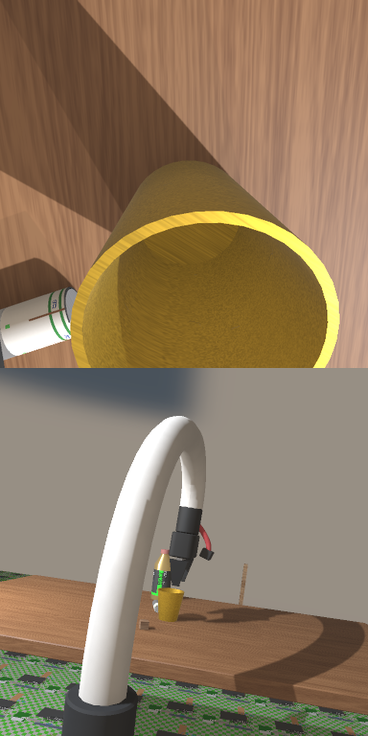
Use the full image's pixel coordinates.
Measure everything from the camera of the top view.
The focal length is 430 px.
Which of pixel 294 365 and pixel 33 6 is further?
pixel 33 6

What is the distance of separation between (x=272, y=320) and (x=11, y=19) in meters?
0.138

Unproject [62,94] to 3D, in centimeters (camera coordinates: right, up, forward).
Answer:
(-4.6, 3.4, 16.4)

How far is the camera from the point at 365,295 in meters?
0.202

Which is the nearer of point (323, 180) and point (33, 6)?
point (33, 6)

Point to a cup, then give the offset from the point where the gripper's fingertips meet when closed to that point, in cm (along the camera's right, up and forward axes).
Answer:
(203, 283), offset (0.0, -1.0, 8.9)

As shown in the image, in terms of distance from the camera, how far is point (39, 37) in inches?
6.16

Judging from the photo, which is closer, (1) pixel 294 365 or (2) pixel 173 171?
(1) pixel 294 365

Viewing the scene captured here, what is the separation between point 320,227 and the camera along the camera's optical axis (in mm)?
189

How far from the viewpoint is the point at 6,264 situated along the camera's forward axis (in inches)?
7.36

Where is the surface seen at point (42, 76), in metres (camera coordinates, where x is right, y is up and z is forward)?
(-0.053, 0.040, 0.161)

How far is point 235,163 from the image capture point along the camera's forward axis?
0.177 metres

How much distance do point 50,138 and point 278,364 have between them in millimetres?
115

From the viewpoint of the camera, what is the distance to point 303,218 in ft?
0.613

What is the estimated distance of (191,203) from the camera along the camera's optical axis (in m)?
0.108

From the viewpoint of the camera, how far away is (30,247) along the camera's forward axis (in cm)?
18.5

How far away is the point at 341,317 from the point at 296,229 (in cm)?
5.4

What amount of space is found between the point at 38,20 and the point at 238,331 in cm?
13.1

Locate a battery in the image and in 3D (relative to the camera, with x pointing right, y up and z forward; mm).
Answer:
[36,323], at (-60, -57, 175)
